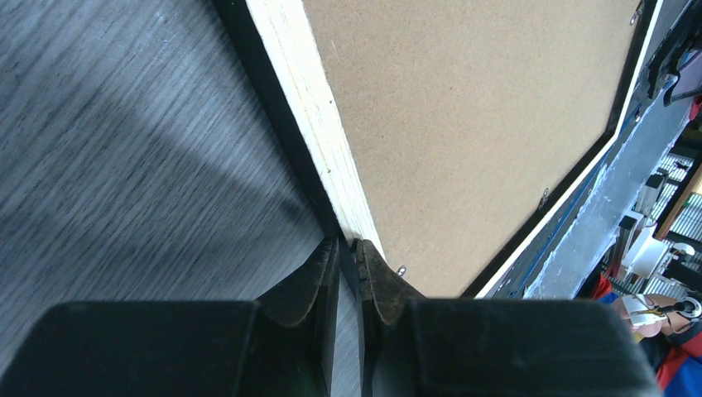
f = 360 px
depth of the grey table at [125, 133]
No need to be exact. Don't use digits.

Ninety-four millimetres.

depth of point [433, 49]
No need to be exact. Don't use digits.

One hundred forty-six millimetres.

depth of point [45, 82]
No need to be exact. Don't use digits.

Seventy-nine millimetres.

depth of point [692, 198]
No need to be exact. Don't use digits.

Two thousand one hundred thirty-nine millimetres.

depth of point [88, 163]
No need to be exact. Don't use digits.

Ninety-one millimetres.

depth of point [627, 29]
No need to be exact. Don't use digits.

Two hundred eighty-five millimetres.

